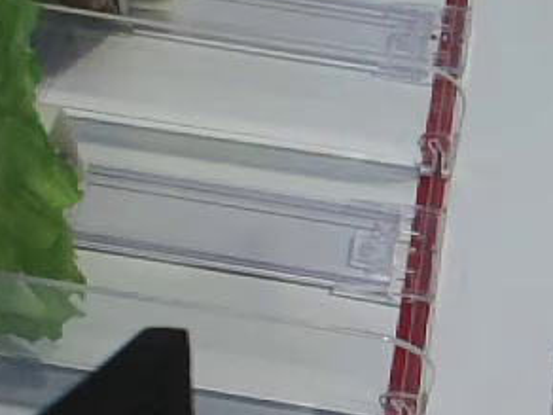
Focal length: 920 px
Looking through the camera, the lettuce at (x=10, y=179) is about 271 mm away.
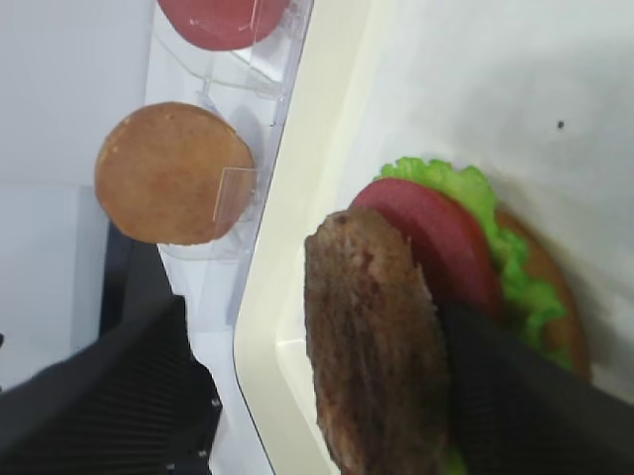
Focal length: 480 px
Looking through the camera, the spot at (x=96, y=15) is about 641 mm away.
